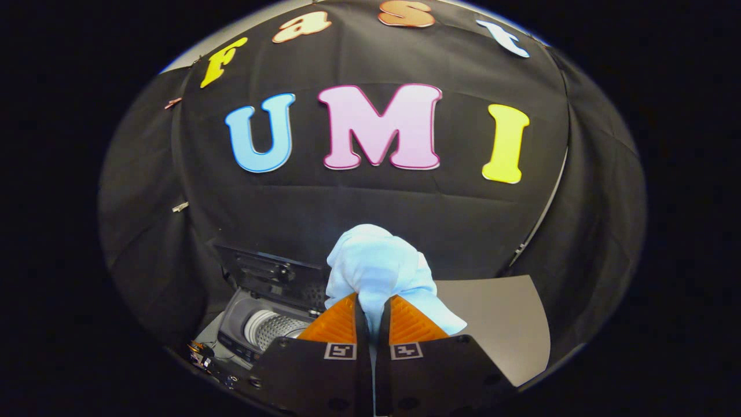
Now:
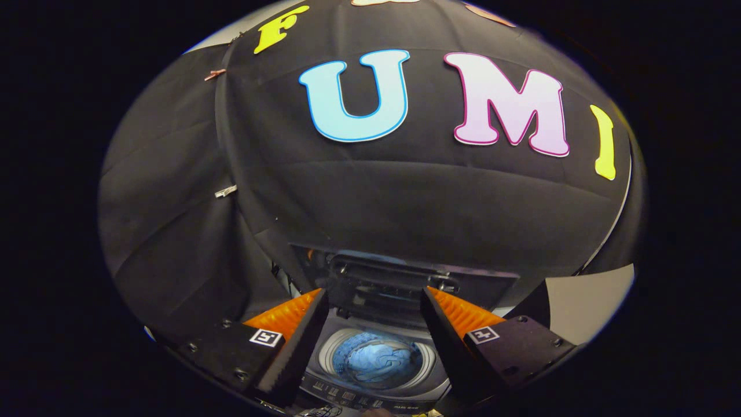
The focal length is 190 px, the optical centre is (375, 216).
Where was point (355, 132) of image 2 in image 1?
[260, 165]
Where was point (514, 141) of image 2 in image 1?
[375, 162]
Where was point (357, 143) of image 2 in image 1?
[262, 173]
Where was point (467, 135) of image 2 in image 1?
[333, 162]
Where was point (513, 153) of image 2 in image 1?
[378, 172]
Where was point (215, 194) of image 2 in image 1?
[172, 210]
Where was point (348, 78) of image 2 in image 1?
[254, 121]
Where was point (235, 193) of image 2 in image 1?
[187, 209]
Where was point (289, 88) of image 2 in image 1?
[219, 127]
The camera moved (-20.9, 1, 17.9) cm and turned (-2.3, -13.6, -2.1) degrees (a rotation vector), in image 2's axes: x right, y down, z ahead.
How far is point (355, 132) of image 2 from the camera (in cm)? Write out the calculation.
Match in image 1: (260, 165)
Lens distortion: too large to triangulate
Estimated depth ≈ 46.9 cm
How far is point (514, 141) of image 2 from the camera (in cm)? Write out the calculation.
Match in image 1: (375, 162)
Lens distortion: too large to triangulate
Estimated depth ≈ 34.4 cm
